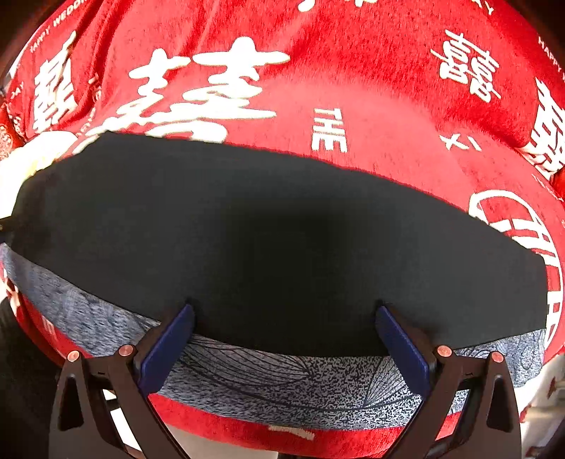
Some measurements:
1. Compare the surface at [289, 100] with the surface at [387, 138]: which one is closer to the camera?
the surface at [387, 138]
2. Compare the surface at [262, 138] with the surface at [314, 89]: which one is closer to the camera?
the surface at [262, 138]
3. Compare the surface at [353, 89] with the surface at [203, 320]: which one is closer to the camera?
the surface at [203, 320]
